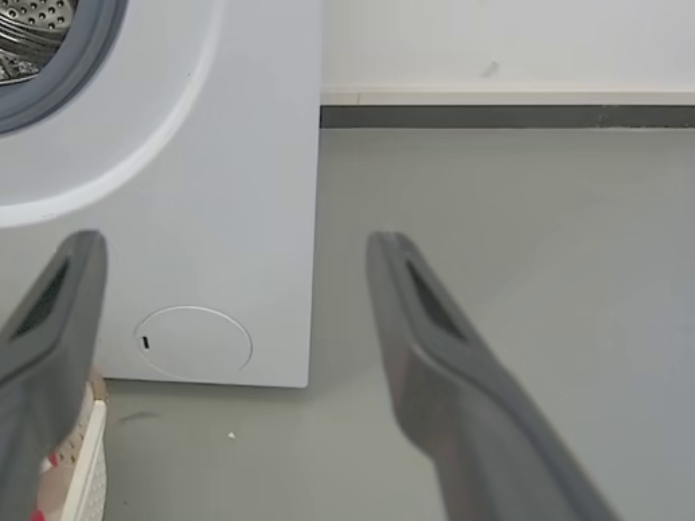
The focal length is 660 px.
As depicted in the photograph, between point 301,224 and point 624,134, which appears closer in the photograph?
point 301,224

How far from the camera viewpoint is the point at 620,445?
2.351ft

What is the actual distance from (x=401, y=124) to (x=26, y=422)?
111.7 centimetres

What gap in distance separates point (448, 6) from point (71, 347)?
104.8 centimetres

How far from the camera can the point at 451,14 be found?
104.3 centimetres

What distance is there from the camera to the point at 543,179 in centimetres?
106.9

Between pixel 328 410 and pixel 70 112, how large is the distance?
1.328 ft

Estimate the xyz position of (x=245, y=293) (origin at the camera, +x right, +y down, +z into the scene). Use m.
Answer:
(-0.095, 0.030, 0.602)

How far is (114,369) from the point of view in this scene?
0.669 m

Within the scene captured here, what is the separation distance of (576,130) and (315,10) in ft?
2.785

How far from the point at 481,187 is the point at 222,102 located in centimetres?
64.1

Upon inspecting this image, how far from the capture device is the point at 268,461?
663 mm

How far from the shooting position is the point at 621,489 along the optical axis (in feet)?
2.207

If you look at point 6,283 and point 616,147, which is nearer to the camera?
point 6,283

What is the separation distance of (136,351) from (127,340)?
0.018 meters

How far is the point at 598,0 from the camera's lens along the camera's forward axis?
1.051 metres

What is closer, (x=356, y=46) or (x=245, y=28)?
(x=245, y=28)

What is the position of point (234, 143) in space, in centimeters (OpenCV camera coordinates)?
(-8.7, -9.0, 49.5)

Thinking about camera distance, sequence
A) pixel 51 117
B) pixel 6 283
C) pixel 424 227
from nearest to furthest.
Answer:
pixel 51 117, pixel 6 283, pixel 424 227

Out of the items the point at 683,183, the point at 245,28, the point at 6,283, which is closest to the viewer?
the point at 245,28

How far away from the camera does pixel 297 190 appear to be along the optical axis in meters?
0.529

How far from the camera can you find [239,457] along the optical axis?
0.662m

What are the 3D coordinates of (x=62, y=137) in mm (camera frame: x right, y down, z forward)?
(-231, -99, 503)
